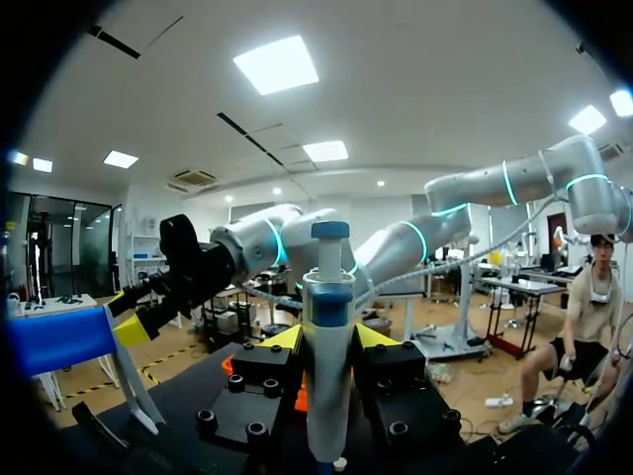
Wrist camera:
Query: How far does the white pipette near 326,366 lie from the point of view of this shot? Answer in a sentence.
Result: Relative to the camera, the white pipette near 326,366 sits at a depth of 0.11 meters.
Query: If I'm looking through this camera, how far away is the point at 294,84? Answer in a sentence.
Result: The depth of the point at 294,84 is 1.42 meters.
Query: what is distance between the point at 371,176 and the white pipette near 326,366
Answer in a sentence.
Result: From the point at 371,176 to the white pipette near 326,366 it is 4.12 meters.
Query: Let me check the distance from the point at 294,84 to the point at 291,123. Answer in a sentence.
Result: The point at 291,123 lies at a distance from the point at 294,84 of about 0.78 meters.
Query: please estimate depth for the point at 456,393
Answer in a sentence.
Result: The distance from the camera to the point at 456,393 comes out to 1.09 meters.
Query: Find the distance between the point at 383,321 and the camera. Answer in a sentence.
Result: From the look of it, the point at 383,321 is 2.18 meters from the camera.
